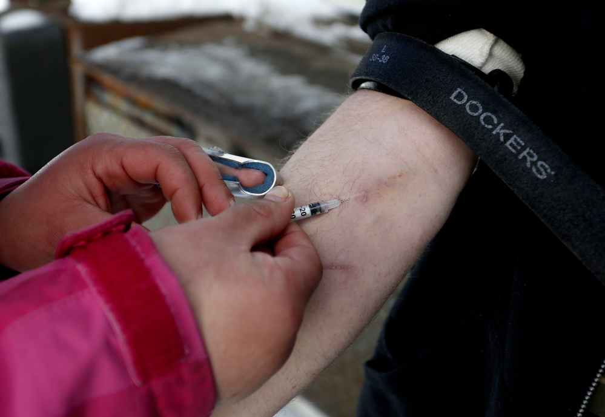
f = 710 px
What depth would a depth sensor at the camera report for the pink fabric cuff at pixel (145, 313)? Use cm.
37.4 cm
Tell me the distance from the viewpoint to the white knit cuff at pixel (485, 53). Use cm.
49.2 cm
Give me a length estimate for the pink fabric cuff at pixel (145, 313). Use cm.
11.7 cm
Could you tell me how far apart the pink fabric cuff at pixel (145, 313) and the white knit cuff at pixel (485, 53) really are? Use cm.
28.9 cm
